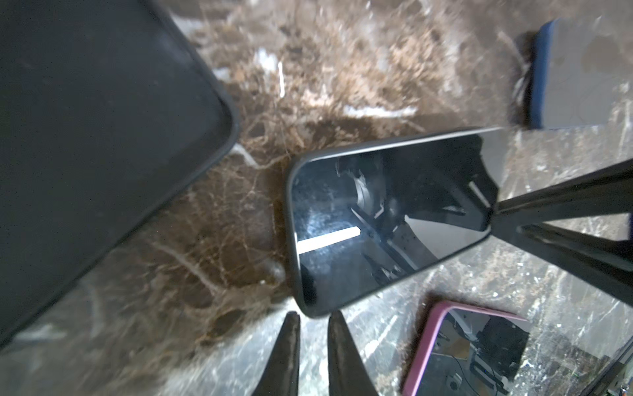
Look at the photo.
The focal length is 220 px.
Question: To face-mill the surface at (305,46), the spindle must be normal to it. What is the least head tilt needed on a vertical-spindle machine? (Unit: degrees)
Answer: around 0 deg

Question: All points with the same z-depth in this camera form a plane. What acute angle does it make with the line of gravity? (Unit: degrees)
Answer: around 64 deg

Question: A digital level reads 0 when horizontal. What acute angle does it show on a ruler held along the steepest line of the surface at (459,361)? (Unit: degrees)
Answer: around 3 deg

